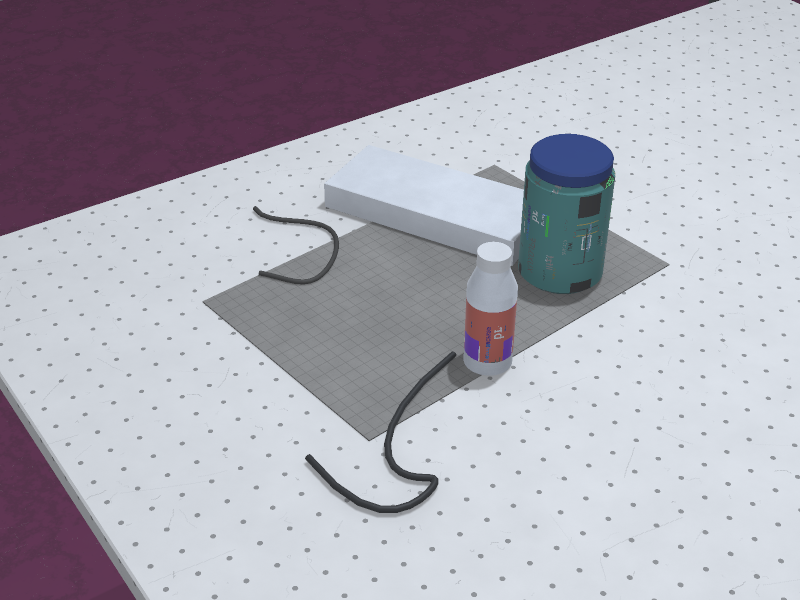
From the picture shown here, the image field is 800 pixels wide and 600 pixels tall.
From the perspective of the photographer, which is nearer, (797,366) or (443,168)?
(797,366)

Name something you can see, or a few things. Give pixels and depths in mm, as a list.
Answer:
- bottle (490, 311): 1079 mm

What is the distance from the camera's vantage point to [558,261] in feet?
3.909

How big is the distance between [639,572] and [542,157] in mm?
408

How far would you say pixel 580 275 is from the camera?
1203 mm

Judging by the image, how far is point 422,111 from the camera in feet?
4.987

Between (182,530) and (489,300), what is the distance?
32.4 cm

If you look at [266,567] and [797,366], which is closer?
[266,567]

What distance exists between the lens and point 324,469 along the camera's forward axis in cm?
102.1

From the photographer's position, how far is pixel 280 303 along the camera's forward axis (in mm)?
1208

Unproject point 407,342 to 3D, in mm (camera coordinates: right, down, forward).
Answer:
(7, 40, 1161)

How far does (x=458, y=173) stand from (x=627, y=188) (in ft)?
0.640

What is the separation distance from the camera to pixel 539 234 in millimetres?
1184

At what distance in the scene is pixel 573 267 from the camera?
3.921 ft

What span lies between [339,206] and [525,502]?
45.7 centimetres

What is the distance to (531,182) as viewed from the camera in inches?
45.85

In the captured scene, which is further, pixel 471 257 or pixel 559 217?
pixel 471 257

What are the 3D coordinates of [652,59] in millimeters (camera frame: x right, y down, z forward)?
(335, -319, 1635)
